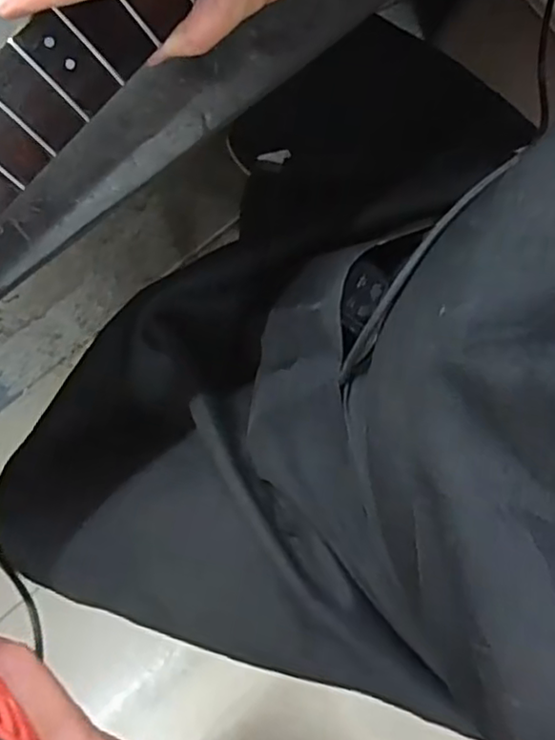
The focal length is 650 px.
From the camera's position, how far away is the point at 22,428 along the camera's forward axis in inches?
43.02

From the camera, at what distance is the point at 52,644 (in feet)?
3.449

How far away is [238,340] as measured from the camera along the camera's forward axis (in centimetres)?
58.0

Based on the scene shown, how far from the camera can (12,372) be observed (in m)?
1.050

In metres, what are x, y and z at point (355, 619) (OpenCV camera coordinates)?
(0.048, 0.155, 0.498)

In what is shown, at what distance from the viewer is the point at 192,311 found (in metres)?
0.571

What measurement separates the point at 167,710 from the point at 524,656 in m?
0.950

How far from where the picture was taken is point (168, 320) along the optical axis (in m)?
0.574

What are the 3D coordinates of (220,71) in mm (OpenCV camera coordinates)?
(-32, -168, 333)

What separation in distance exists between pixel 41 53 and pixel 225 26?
9.1cm

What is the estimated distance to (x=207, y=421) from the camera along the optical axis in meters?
0.528

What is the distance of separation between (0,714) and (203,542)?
348 millimetres

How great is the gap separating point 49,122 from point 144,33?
0.214 ft

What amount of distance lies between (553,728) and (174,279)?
0.403 m

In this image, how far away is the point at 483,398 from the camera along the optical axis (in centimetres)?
26.2

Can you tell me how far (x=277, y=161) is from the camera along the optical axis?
1.886 feet

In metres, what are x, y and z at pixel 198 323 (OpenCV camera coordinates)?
(-0.071, -0.047, 0.576)
